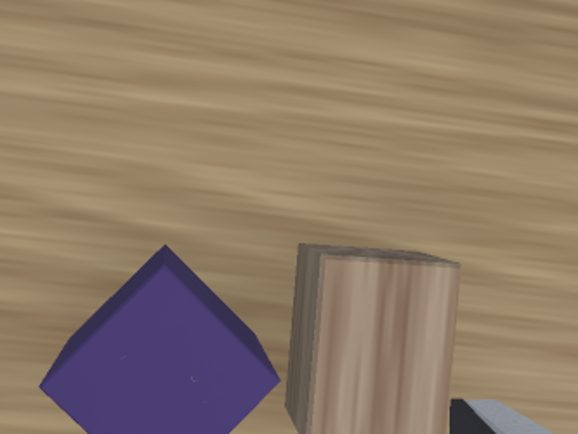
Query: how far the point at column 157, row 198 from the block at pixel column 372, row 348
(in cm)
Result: 7.9 centimeters.
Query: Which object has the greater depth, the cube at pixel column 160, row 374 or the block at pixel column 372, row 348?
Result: The block.
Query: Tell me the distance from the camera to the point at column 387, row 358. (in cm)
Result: 16.0 centimeters.
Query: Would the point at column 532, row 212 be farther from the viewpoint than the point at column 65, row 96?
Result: Yes.
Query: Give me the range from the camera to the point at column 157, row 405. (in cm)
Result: 13.4 centimeters.
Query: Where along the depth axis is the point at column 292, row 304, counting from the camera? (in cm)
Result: 18.4 centimeters.
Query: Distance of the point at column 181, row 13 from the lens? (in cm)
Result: 16.9 centimeters.
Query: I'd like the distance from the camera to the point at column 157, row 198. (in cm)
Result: 17.1 centimeters.
